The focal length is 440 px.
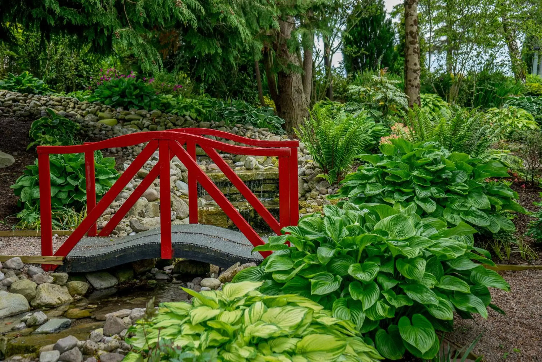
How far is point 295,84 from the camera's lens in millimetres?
9055

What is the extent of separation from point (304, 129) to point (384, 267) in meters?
4.23

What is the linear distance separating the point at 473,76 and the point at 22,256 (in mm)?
11241

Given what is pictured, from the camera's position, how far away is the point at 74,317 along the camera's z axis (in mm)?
3029

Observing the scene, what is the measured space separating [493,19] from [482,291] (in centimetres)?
1040

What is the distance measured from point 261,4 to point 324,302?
5.36 meters

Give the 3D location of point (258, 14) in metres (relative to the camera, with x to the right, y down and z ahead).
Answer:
(-0.19, -2.47, 6.45)

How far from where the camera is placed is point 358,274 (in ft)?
6.49

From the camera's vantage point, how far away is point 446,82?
12.8 metres

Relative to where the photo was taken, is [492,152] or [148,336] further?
[492,152]

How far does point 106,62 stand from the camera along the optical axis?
41.9 ft

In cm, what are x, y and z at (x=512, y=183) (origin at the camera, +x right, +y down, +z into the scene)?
(298, 3, 536)

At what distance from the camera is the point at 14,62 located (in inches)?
498

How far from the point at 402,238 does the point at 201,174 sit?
64.9 inches

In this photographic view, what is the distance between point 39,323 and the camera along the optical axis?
288 cm

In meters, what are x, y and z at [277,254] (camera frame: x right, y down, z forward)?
(0.04, 0.39, 2.33)

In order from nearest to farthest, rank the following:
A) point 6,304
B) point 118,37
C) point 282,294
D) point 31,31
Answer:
point 282,294 < point 6,304 < point 118,37 < point 31,31

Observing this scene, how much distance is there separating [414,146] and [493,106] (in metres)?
8.21

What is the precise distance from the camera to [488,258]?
9.46ft

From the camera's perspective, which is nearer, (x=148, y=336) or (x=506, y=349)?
(x=148, y=336)

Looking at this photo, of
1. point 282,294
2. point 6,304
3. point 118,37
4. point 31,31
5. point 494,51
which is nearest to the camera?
point 282,294

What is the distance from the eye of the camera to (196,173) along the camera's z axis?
3270 mm

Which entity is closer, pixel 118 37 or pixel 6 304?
pixel 6 304
